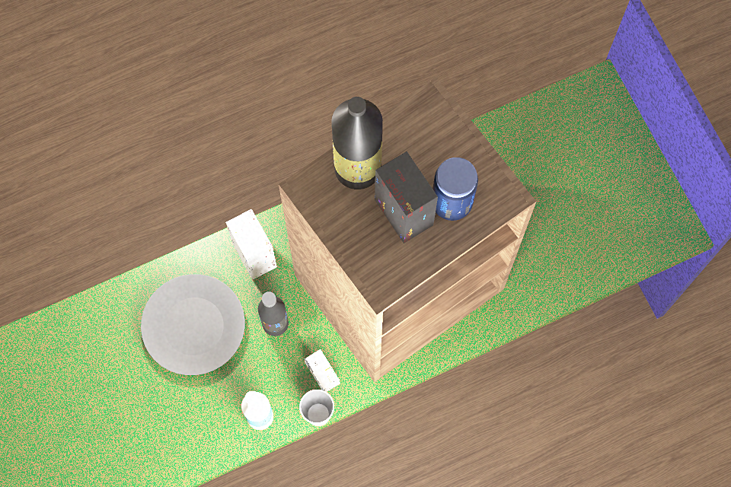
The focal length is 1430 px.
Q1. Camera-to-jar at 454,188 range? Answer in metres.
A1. 2.50 meters

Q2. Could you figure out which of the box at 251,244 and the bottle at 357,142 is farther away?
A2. The box

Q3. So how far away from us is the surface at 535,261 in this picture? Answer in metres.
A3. 3.29 meters

